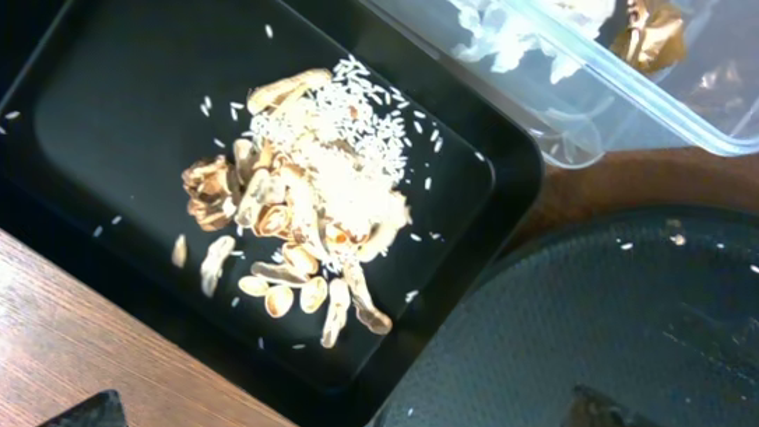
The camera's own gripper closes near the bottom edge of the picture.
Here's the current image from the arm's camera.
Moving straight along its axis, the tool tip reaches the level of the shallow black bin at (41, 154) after 0.179 m.
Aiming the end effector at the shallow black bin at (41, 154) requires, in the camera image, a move up.
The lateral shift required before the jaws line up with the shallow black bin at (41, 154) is 0.172 m to the left.
